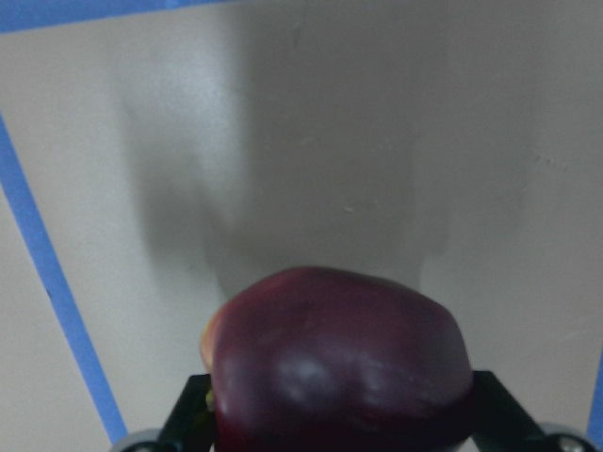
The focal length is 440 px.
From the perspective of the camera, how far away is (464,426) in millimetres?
136

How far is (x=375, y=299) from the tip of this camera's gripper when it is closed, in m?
0.035

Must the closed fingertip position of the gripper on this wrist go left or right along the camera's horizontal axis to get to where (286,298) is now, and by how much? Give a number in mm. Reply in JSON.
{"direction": "left", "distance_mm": 18}

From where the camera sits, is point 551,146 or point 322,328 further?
point 551,146

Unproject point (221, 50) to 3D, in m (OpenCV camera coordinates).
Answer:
(-0.029, -0.061, 0.153)

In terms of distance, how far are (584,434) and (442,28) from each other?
0.751 feet

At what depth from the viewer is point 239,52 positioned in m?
0.153

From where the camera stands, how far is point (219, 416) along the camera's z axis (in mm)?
133

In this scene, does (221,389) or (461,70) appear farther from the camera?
(461,70)

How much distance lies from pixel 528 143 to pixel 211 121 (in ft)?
0.405

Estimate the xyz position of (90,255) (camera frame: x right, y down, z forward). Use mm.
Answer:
(-90, 13, 182)

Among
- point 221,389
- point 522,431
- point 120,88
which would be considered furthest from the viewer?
point 120,88

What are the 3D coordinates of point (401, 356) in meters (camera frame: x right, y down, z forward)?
(0.031, 0.043, 0.142)

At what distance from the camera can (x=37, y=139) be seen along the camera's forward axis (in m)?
0.162

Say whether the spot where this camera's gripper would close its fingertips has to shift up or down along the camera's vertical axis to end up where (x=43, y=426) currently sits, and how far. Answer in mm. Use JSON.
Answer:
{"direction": "down", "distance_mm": 42}

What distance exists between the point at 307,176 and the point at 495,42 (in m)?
0.083

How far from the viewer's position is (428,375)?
0.140m

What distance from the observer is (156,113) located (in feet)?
0.526

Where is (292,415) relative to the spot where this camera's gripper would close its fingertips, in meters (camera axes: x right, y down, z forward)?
(-0.016, 0.000, -0.028)

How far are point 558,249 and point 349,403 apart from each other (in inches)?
4.76

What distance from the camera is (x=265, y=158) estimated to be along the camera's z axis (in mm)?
169

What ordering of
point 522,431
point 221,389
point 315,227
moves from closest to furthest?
point 522,431 < point 221,389 < point 315,227

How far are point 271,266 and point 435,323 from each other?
0.232 feet

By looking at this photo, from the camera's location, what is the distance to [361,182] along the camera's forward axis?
17.4 cm

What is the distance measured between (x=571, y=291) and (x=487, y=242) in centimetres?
5.2

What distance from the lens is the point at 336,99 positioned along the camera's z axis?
0.161 meters
